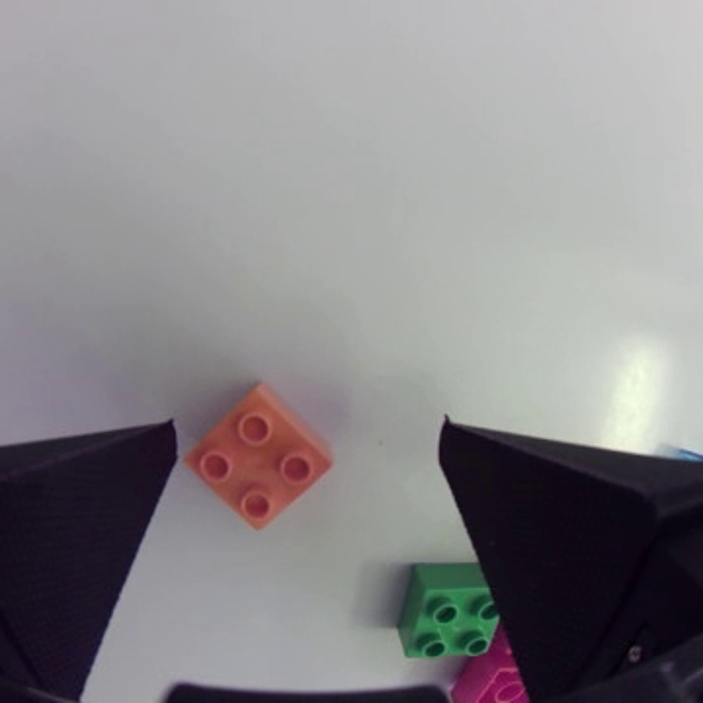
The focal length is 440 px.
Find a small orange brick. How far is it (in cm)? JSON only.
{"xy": [258, 457], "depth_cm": 12.0}
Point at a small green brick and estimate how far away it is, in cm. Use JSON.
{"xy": [448, 612], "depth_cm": 11.7}
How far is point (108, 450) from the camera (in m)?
0.08
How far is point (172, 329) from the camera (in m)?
0.14
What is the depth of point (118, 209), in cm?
14.4
